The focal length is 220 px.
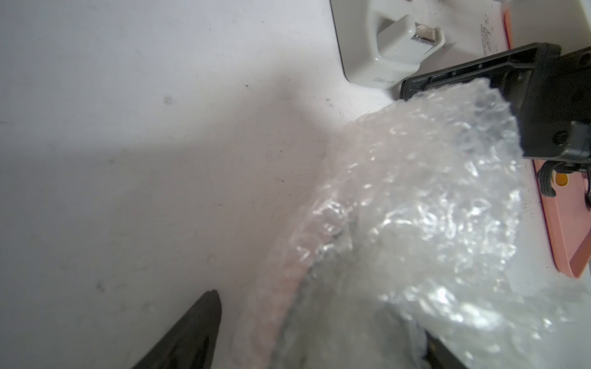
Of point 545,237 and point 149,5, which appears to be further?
point 545,237

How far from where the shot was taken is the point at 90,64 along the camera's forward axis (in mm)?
82

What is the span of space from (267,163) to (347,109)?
0.068 meters

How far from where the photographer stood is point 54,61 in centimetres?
7.8

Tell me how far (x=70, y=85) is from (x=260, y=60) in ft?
0.258

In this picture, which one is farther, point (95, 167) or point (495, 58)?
point (495, 58)

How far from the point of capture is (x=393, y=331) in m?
0.066

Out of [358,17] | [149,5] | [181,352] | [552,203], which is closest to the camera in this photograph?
[181,352]

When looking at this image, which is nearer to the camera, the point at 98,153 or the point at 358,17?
the point at 98,153

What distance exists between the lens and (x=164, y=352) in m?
0.063

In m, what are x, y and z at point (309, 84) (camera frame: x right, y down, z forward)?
(0.008, -0.057, 0.130)

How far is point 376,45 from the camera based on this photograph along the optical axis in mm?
127

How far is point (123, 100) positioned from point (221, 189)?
51 mm

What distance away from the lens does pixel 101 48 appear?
8.4cm

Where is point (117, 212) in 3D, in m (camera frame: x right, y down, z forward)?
(-0.069, 0.010, 0.084)

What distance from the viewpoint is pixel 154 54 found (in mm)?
92

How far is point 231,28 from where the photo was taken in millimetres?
109

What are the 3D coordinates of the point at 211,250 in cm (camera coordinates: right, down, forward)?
(-3.8, 2.8, 10.0)

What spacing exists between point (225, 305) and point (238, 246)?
0.025 meters

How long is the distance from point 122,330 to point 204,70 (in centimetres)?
10.6

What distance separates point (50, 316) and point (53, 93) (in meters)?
0.073

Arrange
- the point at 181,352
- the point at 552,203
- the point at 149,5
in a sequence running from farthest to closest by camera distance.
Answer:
the point at 552,203
the point at 149,5
the point at 181,352

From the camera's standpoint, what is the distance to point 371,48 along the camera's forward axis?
0.417ft
